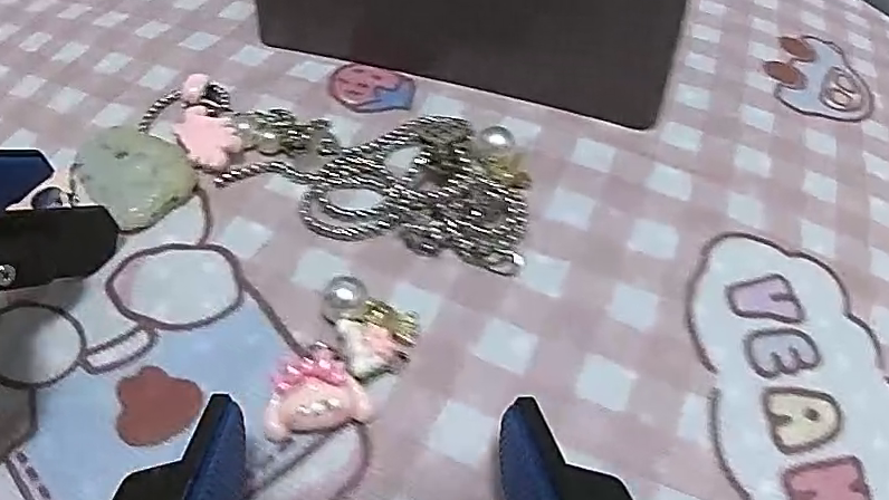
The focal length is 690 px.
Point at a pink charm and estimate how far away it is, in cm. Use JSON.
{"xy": [317, 393], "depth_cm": 14.0}
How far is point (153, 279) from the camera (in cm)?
16.7
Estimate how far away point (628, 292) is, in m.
0.158
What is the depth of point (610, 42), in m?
0.182
